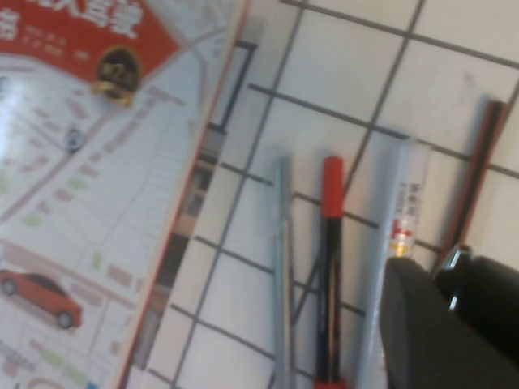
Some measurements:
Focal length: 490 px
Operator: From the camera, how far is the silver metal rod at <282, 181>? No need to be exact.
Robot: The range from the camera to the silver metal rod at <282, 181> is 22 centimeters.
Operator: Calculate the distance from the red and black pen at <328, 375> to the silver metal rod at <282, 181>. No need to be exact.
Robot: A string stretched from the red and black pen at <328, 375> to the silver metal rod at <282, 181> would measure 9 centimeters.
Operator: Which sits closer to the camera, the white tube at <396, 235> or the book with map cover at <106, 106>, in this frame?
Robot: Between the book with map cover at <106, 106> and the white tube at <396, 235>, the nearer to the camera turns out to be the white tube.
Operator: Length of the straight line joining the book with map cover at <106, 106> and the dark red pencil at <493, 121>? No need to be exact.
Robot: Going straight from the book with map cover at <106, 106> to the dark red pencil at <493, 121> covers 17 centimeters.
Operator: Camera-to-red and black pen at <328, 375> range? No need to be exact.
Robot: The distance between the camera and the red and black pen at <328, 375> comes out to 22 centimeters.
